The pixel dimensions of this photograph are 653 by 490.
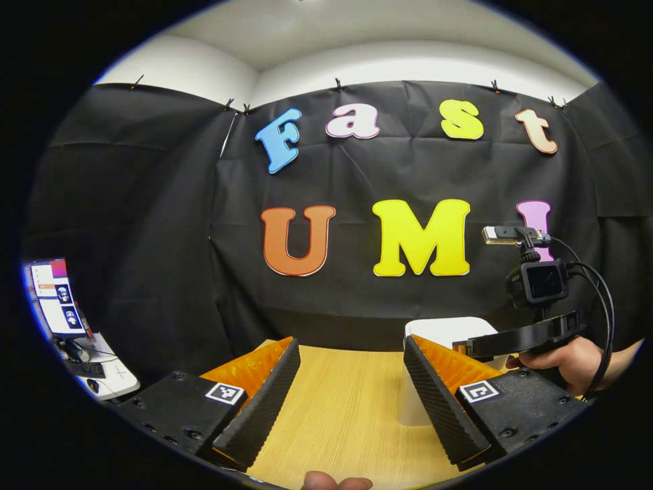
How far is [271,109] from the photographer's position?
931mm

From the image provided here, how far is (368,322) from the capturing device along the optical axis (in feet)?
2.230

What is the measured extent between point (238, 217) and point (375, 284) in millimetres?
650

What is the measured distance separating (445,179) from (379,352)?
71.1 cm

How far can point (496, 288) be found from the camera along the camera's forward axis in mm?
595

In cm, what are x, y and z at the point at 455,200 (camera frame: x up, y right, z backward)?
(17.3, 42.5, -62.1)

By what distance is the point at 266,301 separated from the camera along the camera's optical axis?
2.661ft

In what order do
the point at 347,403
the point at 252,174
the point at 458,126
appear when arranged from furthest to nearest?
the point at 252,174, the point at 458,126, the point at 347,403

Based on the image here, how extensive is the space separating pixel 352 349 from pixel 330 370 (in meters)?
0.167

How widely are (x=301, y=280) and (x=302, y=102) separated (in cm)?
95.4

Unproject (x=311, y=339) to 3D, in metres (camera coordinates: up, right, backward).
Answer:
(-0.390, -0.063, -0.731)

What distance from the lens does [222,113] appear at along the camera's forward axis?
0.913m

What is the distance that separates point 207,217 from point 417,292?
0.954 meters

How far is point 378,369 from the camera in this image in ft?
1.776

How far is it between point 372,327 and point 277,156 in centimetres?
87.3

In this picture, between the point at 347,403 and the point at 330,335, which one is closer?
the point at 347,403

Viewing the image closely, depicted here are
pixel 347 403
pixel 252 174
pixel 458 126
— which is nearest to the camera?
pixel 347 403

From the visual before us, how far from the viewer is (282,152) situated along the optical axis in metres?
0.876

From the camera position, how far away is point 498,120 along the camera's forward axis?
54.8cm

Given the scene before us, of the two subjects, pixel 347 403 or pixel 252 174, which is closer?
pixel 347 403

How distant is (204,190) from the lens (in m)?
0.888

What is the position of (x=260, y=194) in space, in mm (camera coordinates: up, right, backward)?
(244, -289, -885)
